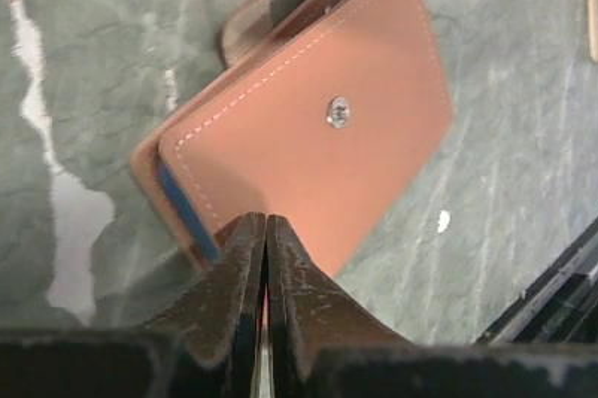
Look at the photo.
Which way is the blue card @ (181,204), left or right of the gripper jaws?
Easy: left.
